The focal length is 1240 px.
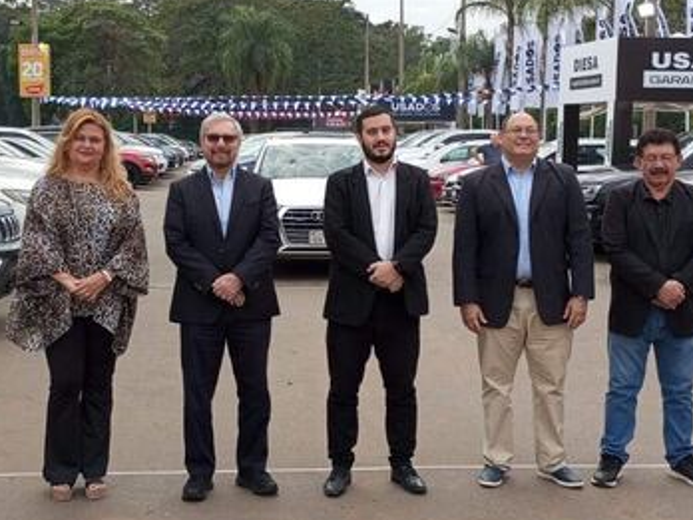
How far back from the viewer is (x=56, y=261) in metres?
5.30

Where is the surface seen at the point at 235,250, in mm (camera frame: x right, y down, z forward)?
(-489, -44, 5476)

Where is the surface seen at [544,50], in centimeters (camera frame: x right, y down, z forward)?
(577, -610, 3634)

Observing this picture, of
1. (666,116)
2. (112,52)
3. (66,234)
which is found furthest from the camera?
(112,52)

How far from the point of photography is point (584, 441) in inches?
262

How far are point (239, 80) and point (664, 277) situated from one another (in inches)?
2757

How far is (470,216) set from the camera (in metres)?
5.65

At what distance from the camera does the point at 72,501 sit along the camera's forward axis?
5.49 m

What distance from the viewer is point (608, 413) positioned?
19.2ft

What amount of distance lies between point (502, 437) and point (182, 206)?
5.95ft

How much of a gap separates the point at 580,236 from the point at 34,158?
1600cm

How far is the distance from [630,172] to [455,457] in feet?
34.0

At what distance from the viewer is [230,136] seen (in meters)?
5.44

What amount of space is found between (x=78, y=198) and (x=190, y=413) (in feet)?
3.53

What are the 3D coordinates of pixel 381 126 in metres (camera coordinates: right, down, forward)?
(0.15, -0.59, 5.54)

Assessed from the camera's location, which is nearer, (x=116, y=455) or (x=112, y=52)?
(x=116, y=455)

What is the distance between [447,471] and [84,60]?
238ft

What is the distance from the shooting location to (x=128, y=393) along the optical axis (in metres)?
7.67

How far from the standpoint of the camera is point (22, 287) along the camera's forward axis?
5354 mm

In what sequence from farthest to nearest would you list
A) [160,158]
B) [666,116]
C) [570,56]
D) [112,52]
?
[112,52] > [666,116] > [160,158] > [570,56]

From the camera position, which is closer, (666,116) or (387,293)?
(387,293)

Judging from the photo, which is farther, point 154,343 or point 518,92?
point 518,92

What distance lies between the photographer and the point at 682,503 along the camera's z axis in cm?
558
